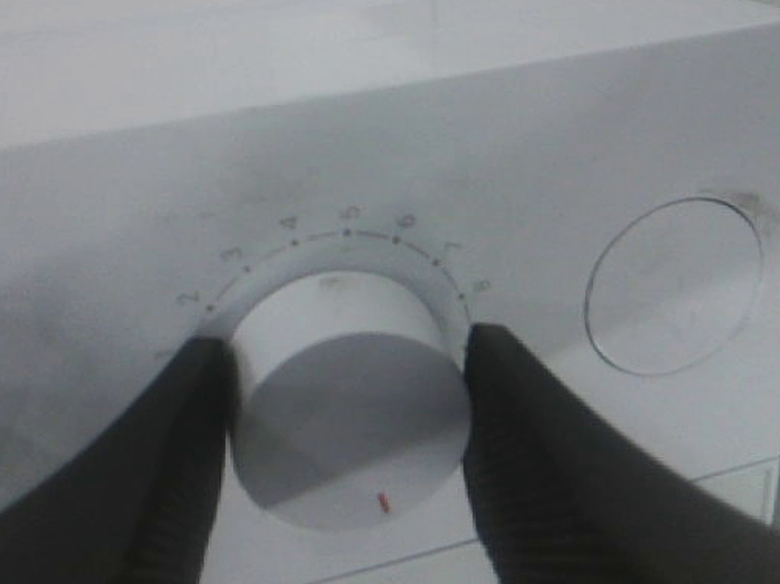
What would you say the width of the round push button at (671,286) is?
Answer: 3.5 centimeters
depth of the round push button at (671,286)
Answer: 13.8 centimeters
